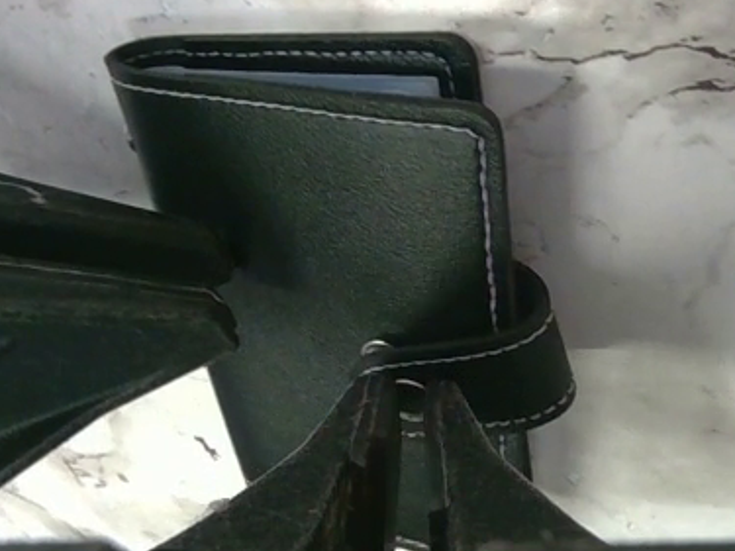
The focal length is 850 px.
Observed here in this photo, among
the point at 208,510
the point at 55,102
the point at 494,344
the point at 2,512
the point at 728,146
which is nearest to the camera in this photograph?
the point at 728,146

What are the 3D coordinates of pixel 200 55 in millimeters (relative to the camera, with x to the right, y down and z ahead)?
(-30, -40, 159)

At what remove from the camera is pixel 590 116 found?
0.130 m

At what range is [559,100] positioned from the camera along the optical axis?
0.430 ft

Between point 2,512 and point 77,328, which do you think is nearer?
point 77,328

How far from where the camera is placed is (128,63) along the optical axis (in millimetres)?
162

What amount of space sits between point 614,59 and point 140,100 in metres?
0.085

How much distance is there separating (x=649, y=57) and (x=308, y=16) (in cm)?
5.8

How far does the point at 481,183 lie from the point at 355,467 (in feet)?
0.160

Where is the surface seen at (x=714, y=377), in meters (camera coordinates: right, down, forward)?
(0.061, 0.018, 0.145)

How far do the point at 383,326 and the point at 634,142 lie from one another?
56 millimetres

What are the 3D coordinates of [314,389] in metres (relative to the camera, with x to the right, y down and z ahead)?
(-0.011, 0.024, 0.179)

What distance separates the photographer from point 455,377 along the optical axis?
0.478ft

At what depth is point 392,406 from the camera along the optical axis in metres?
0.143

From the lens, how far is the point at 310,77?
147 millimetres

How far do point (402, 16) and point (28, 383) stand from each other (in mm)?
87

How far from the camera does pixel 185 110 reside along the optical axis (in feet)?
0.504

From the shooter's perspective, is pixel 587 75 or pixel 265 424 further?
pixel 265 424

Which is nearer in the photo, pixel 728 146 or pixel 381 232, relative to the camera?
pixel 728 146

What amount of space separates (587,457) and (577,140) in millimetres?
72

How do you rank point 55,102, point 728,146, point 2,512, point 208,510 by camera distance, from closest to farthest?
point 728,146, point 55,102, point 208,510, point 2,512

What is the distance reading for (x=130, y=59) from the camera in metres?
0.164

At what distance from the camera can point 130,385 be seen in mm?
155
